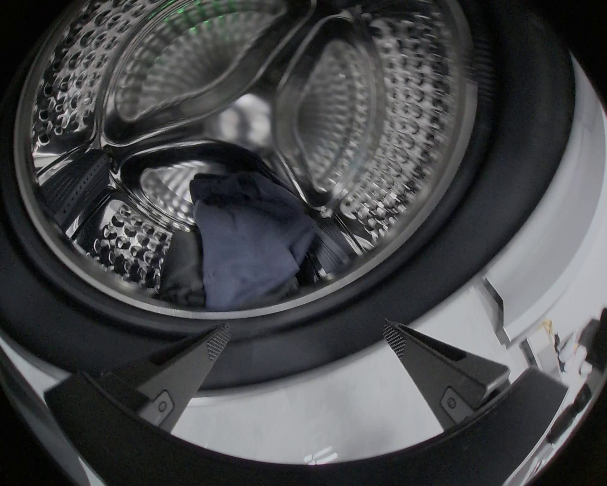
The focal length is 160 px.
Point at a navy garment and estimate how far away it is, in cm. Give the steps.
Pixel: (258, 233)
Edge pixels: (202, 244), (315, 228)
Apparent size = sqrt((315 - 202)**2 + (244 - 228)**2) = 114 px
Actual size ~ 12.6 cm
Depth = focal length * actual size / apparent size = 160 * 12.6 / 114 = 17.7 cm
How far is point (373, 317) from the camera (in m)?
0.139
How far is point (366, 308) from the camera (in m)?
0.148
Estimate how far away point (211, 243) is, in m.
0.146
